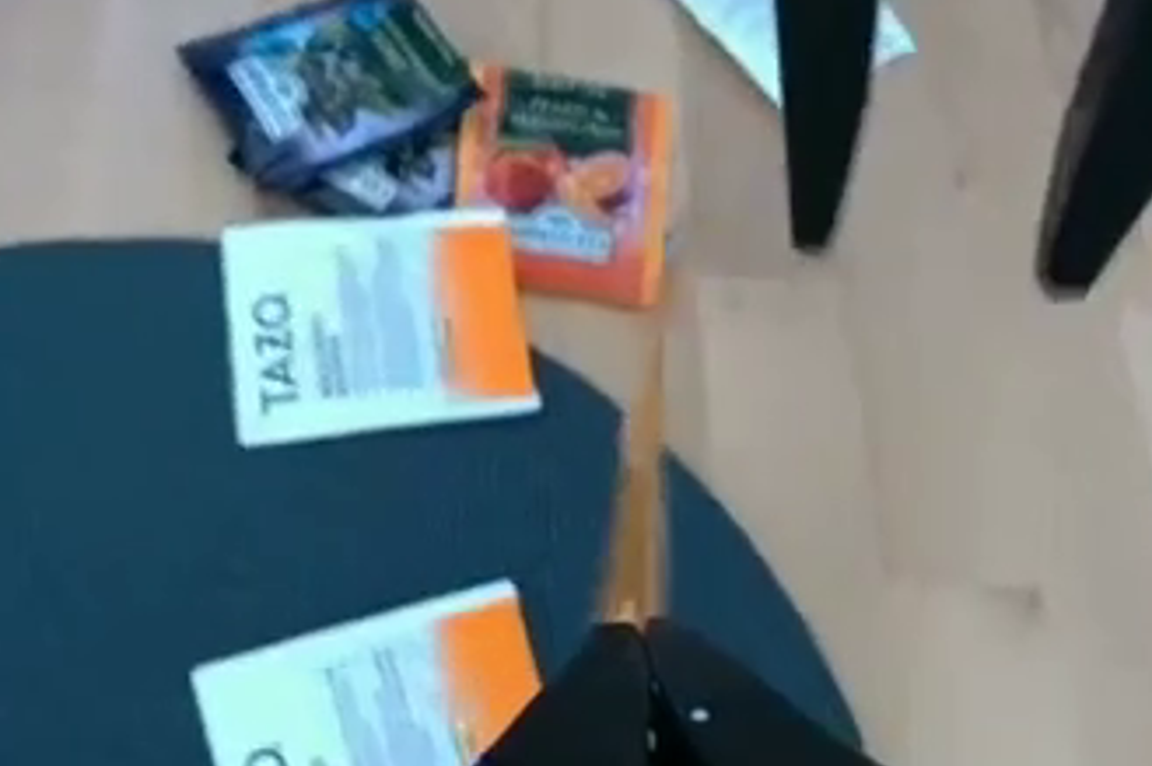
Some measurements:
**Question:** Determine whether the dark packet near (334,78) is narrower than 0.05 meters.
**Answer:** nope

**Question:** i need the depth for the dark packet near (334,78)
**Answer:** around 0.348 meters

